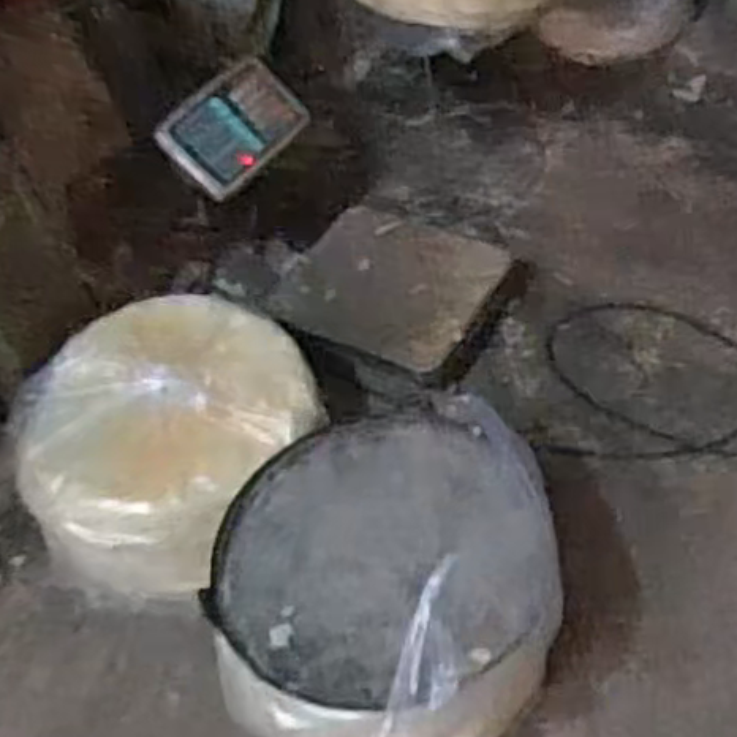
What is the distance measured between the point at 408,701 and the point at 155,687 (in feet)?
1.718

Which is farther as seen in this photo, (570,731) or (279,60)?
(279,60)

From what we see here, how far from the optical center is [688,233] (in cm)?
179.5

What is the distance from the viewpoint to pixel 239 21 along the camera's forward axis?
194.6cm

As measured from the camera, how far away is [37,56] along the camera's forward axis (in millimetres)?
1666

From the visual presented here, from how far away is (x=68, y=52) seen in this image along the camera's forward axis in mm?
1719

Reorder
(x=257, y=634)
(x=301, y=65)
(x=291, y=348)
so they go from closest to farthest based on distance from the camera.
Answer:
(x=257, y=634) → (x=291, y=348) → (x=301, y=65)

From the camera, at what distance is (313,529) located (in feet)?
4.280

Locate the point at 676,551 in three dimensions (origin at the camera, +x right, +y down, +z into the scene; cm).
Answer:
(43.6, 26.0, 144.9)

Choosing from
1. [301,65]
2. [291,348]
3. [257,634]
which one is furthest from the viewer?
[301,65]

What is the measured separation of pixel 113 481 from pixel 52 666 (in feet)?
0.934

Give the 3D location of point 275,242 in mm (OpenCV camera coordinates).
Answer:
(-155, -226, 1934)

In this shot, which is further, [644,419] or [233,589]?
[644,419]

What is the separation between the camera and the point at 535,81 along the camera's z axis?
204.7 centimetres

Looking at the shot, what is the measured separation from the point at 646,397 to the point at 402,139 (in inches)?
28.26

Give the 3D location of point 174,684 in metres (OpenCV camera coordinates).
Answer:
(-0.243, 0.413, 1.471)

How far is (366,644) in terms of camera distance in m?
1.216

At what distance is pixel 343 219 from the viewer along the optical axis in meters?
1.875

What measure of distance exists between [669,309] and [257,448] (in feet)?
2.421

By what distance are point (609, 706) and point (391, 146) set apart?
3.691ft

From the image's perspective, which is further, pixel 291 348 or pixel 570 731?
pixel 291 348

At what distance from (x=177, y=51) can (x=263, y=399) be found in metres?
0.728

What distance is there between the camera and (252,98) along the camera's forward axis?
1.711 metres
